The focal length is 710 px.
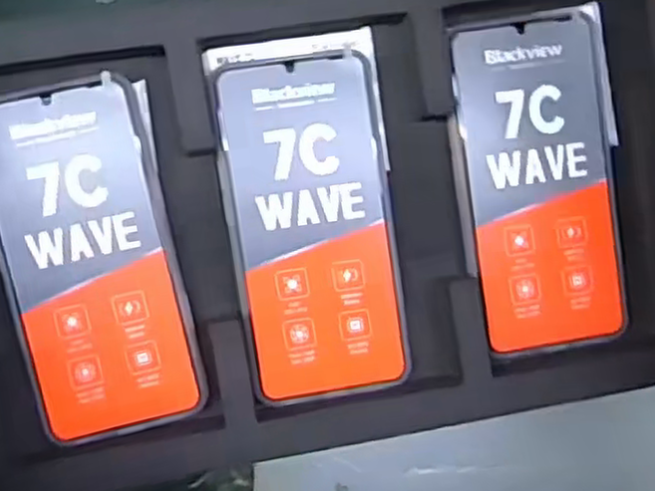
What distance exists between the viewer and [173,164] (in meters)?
0.34

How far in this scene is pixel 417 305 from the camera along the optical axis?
363mm

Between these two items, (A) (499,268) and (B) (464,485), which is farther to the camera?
(B) (464,485)

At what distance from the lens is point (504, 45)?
0.35 metres

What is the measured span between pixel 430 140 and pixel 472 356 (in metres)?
0.11

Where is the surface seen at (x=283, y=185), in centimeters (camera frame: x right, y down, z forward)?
(-2.1, -2.9, 34.1)

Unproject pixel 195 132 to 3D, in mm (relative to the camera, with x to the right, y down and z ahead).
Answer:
(-61, -53, 330)

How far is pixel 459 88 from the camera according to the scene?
0.35m

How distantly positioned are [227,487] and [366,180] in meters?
0.19

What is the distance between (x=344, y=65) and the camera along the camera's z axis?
34.2 cm

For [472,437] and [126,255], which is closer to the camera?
[126,255]

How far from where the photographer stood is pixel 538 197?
1.173ft

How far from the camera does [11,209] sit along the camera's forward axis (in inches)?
12.88

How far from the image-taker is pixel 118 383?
0.34 m

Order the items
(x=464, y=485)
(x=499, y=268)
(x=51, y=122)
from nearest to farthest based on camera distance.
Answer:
(x=51, y=122) → (x=499, y=268) → (x=464, y=485)

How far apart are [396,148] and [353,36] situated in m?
0.06

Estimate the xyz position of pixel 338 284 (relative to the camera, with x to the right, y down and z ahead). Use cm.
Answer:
(0.5, 1.9, 34.8)

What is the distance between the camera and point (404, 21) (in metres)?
0.34

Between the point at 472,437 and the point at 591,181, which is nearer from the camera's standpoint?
the point at 591,181

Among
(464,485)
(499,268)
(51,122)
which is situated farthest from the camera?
(464,485)

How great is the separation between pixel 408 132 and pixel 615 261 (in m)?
0.12

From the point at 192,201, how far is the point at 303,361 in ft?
0.31

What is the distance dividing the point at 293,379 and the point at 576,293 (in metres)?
0.15
